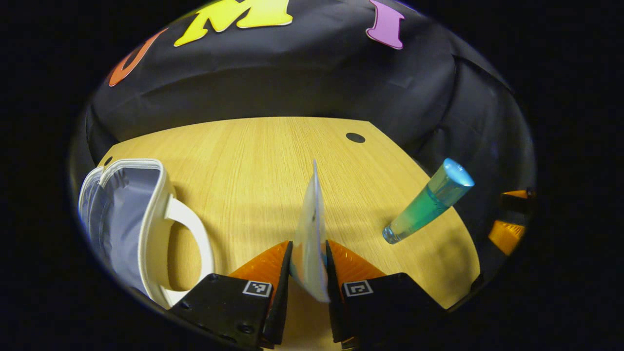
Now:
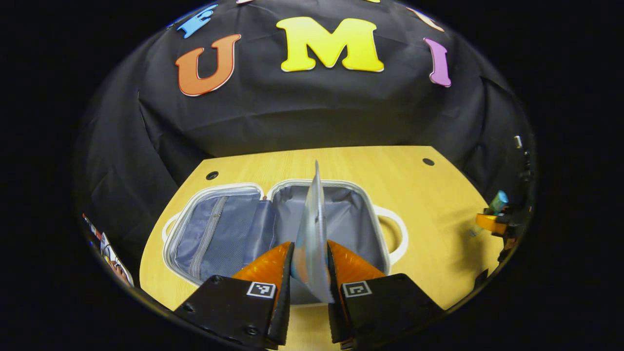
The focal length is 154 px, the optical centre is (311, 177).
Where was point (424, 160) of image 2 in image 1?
[349, 135]
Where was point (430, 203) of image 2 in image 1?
[328, 207]
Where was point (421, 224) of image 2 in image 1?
hidden
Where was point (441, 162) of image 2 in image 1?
[378, 139]
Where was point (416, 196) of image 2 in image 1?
[299, 191]
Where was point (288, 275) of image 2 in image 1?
on the gripper
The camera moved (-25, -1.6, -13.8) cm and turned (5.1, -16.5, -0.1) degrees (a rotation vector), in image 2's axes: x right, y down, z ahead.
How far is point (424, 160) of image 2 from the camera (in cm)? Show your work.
Match in image 1: (349, 135)
Lens distortion: too large to triangulate
Depth by eye ≈ 49.6 cm
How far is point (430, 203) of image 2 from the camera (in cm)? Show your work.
Match in image 1: (328, 207)
Lens distortion: too large to triangulate
Depth by eye ≈ 33.5 cm
